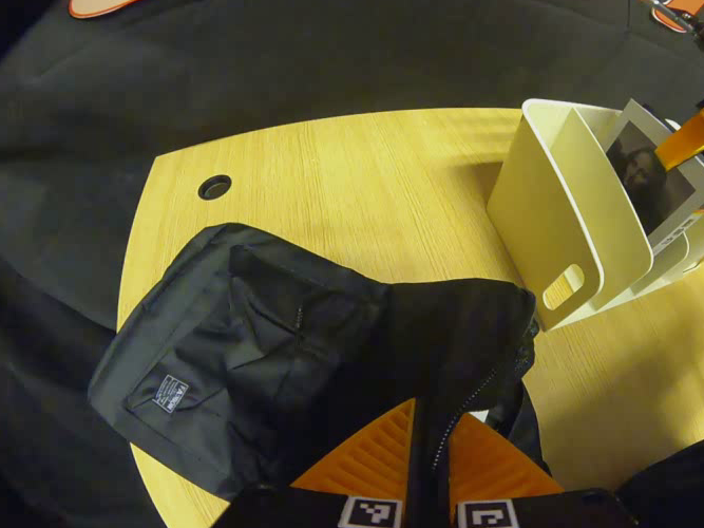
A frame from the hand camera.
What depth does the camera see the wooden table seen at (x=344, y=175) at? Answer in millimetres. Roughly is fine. about 523 millimeters
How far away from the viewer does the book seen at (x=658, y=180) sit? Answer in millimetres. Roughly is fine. about 267 millimeters
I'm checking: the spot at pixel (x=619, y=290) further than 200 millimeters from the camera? yes
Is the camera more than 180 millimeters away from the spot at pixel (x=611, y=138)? yes
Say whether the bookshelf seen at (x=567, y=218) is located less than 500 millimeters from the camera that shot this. yes
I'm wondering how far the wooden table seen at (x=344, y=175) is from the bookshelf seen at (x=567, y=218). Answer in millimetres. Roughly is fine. about 350 millimeters
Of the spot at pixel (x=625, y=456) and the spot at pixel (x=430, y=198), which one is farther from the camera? the spot at pixel (x=430, y=198)
